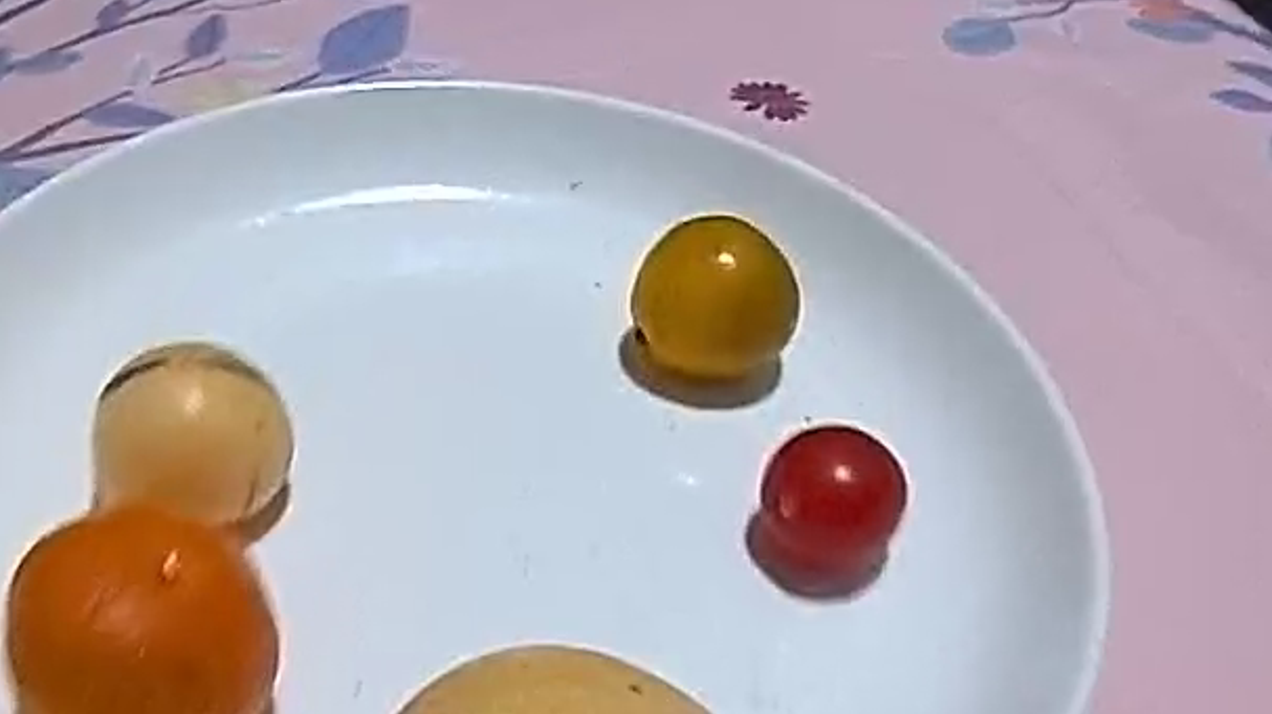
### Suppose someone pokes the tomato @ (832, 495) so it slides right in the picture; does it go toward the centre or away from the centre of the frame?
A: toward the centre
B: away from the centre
B

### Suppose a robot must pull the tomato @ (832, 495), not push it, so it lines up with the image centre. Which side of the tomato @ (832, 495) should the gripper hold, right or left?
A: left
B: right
A

